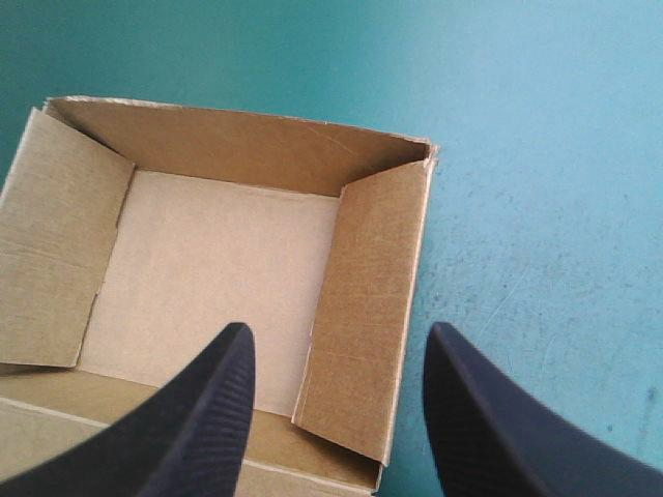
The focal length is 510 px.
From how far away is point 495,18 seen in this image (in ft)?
1.51

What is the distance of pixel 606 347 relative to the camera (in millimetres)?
370

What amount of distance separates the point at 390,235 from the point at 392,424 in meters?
0.11

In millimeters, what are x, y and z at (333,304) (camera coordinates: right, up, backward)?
(2, -57, -359)

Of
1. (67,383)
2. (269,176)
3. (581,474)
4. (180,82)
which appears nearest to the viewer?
(581,474)

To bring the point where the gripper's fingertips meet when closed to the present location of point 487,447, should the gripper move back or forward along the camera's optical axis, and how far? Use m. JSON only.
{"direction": "back", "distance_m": 0.045}

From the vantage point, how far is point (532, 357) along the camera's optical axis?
375mm

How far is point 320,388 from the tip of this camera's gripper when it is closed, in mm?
225

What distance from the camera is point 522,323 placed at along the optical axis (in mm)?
383

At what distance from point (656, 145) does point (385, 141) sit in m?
0.24

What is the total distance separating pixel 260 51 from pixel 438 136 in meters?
0.19

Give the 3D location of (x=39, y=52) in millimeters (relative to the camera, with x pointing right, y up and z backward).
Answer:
(-294, 175, -524)

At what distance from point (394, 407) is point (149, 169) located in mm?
314

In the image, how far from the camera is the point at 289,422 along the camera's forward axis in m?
0.36

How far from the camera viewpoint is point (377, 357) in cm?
28.2

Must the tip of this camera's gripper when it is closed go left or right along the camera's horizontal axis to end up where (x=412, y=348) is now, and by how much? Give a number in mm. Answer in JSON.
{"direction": "right", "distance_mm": 61}

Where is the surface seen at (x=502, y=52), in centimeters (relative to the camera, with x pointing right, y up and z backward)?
(15.1, 15.0, -45.0)

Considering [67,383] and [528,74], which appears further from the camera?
[528,74]

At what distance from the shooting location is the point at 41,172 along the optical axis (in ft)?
1.15

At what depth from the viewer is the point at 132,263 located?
1.425 ft

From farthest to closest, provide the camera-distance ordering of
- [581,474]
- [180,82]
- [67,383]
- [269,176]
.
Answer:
1. [180,82]
2. [269,176]
3. [67,383]
4. [581,474]

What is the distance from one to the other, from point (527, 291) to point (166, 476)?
36.8 centimetres

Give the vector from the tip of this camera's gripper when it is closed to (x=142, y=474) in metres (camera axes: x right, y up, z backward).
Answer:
(-0.024, 0.002, 0.059)

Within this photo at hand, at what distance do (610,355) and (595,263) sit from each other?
2.64 inches

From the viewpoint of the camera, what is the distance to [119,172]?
43.2 centimetres

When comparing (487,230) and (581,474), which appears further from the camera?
(487,230)

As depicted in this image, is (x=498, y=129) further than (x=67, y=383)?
Yes
